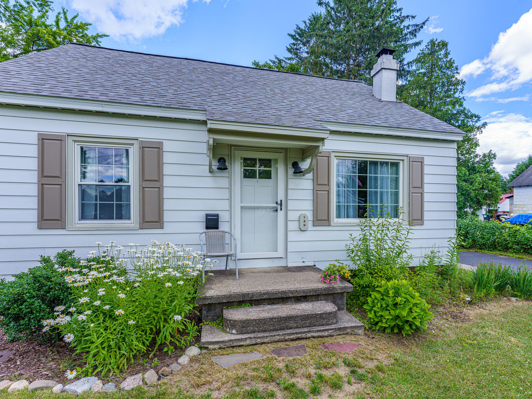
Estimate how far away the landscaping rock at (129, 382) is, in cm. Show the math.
Edge pixels: (119, 387), (142, 377)
True size ≈ 20.2 cm
Size in pixels = sqrt((142 - 119)^2 + (387 - 377)^2) = 25 px
Focal length ≈ 270 px
Distance = focal length * true size / size in pixels = 270 * 20.2 / 25 = 218.2 cm
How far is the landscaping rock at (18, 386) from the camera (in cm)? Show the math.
Edge pixels: (7, 390), (29, 384)
True size ≈ 17.7 cm
Size in pixels = sqrt((29 - 7)^2 + (390 - 384)^2) = 23 px
Distance = focal length * true size / size in pixels = 270 * 17.7 / 23 = 207.8 cm
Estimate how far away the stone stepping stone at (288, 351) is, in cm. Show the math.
Edge pixels: (272, 353), (305, 347)
True size ≈ 34.6 cm
Size in pixels = sqrt((305 - 272)^2 + (353 - 347)^2) = 34 px
Distance = focal length * true size / size in pixels = 270 * 34.6 / 34 = 274.8 cm
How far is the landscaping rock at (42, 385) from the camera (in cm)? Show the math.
Edge pixels: (28, 386), (57, 383)
True size ≈ 23.2 cm
Size in pixels = sqrt((57 - 28)^2 + (386 - 383)^2) = 29 px
Distance = focal length * true size / size in pixels = 270 * 23.2 / 29 = 216.0 cm
